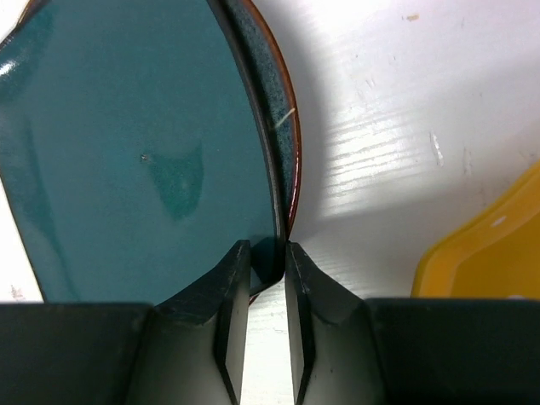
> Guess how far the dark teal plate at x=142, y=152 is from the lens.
The range from the camera to the dark teal plate at x=142, y=152 is 18.0 cm.
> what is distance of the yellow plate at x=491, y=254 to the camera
The distance between the lens and the yellow plate at x=491, y=254 is 12.7 cm.
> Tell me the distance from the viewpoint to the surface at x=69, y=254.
The photo places the surface at x=69, y=254 at a depth of 21.6 cm.
